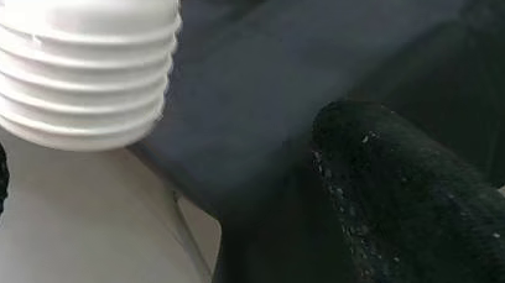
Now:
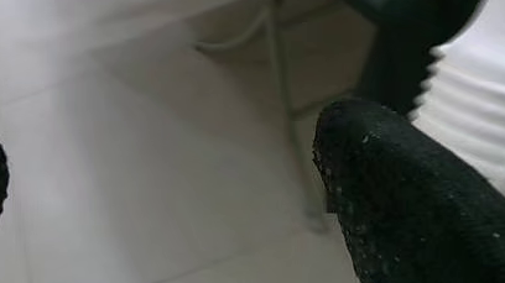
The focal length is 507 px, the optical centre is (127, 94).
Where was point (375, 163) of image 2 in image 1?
on the gripper
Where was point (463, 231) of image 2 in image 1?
on the gripper
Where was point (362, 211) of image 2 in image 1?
on the gripper
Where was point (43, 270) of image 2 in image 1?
out of view
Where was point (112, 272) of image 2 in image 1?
out of view
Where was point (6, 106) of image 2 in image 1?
out of view
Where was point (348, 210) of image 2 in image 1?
on the gripper
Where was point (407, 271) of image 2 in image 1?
on the gripper
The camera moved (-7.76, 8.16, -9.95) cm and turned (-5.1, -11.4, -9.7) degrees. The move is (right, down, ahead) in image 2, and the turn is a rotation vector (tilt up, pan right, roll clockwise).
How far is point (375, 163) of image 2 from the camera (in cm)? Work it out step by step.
Same point in image 1: it moves with the camera, so can't triangulate
Depth ≈ 7.9 cm
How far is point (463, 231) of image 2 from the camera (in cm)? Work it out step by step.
Same point in image 1: it moves with the camera, so can't triangulate
Depth ≈ 6.2 cm
